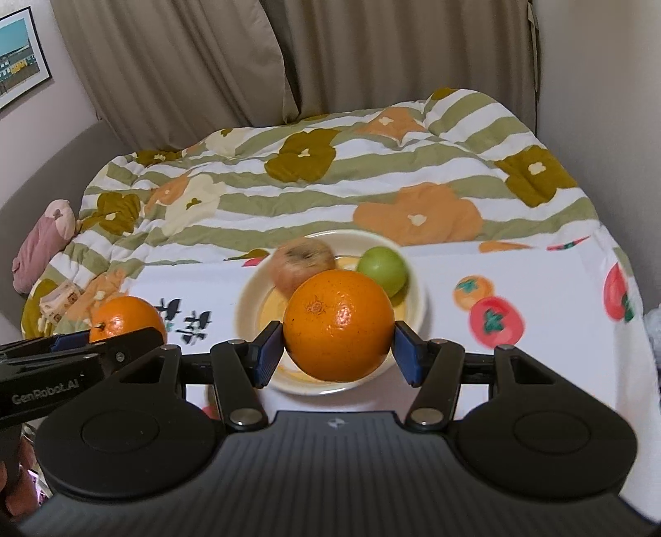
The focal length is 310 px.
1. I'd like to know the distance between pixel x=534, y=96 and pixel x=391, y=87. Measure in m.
0.640
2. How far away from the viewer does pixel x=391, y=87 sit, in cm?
115.2
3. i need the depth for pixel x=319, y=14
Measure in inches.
36.7
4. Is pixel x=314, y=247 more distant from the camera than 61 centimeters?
No.
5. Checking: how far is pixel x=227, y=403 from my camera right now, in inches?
2.5
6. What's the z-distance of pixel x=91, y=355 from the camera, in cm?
10.4
